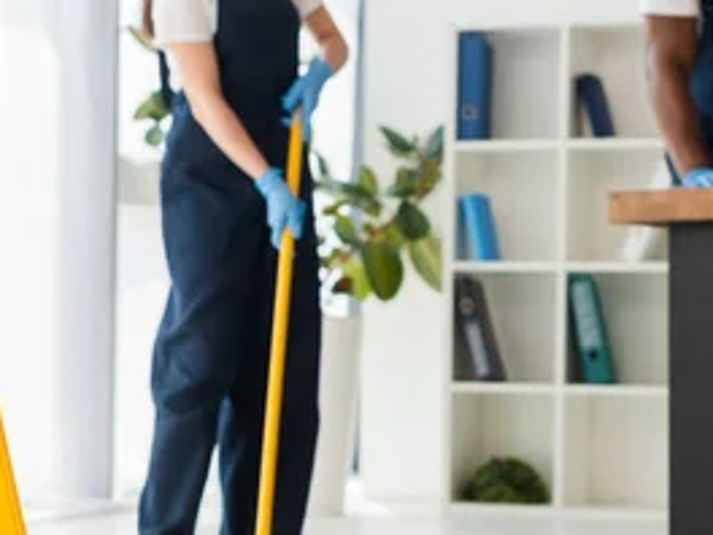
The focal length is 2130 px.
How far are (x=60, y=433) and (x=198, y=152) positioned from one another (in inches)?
65.2

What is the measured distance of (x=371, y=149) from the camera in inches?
222

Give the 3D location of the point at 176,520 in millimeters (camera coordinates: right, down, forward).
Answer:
(-280, 394, 3324)

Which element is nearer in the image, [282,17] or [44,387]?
[282,17]

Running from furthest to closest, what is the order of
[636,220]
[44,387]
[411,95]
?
[411,95], [44,387], [636,220]

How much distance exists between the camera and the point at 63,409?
4.84 m

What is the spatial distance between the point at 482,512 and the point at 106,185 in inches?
48.9

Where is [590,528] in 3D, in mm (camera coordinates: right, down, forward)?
(535, 597, 4885)

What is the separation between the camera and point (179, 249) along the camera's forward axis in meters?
3.35

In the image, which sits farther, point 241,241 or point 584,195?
point 584,195

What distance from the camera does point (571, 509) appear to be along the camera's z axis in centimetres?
531

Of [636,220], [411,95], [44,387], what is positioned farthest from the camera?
[411,95]

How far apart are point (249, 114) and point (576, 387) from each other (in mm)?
2063

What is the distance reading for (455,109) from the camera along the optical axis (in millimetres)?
5396

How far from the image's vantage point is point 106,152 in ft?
16.4

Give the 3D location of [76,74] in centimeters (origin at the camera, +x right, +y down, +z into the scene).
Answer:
(-64, -44, 490)

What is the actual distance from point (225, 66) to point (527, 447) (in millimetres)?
2383

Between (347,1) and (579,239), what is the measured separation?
1107 millimetres

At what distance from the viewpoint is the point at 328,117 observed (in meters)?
6.12

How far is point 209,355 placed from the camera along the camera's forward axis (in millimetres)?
3298

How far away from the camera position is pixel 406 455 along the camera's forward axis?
5673 millimetres

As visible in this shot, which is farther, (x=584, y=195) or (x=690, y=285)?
(x=584, y=195)
